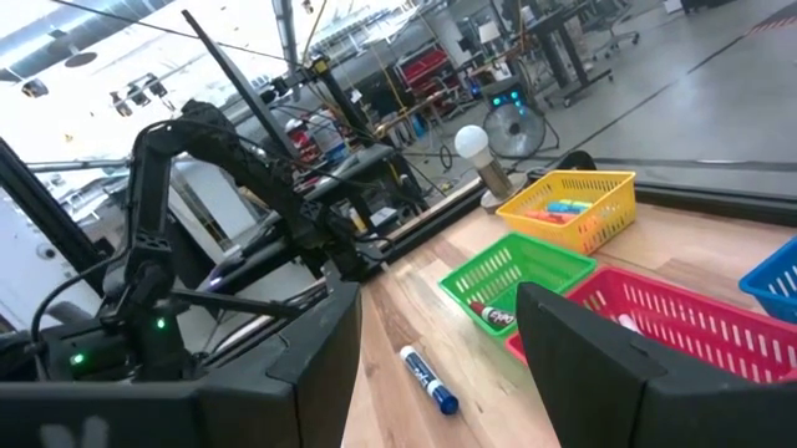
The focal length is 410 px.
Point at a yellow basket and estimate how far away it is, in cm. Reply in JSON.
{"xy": [613, 199], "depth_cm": 44.6}
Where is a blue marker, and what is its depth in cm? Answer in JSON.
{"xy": [416, 365], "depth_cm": 42.7}
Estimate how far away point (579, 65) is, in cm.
389.8
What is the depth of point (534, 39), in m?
3.824
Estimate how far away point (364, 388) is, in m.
0.466
